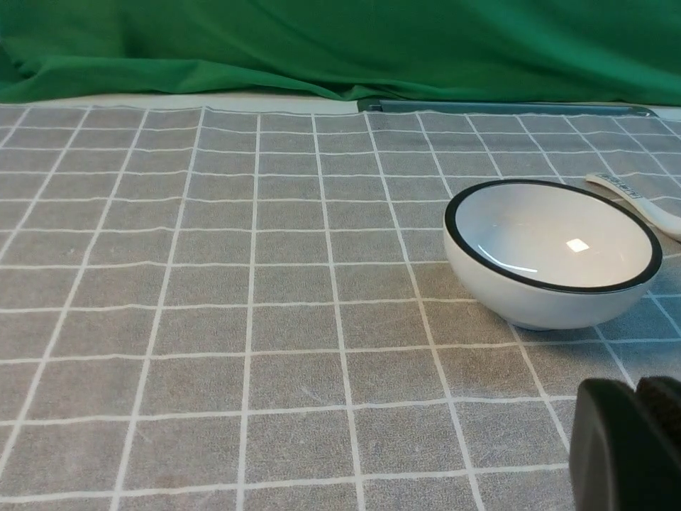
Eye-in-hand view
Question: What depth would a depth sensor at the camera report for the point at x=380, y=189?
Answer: About 48.0 centimeters

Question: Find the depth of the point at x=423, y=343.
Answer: About 34.0 centimeters

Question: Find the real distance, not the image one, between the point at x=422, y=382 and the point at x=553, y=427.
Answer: About 6.5 centimeters

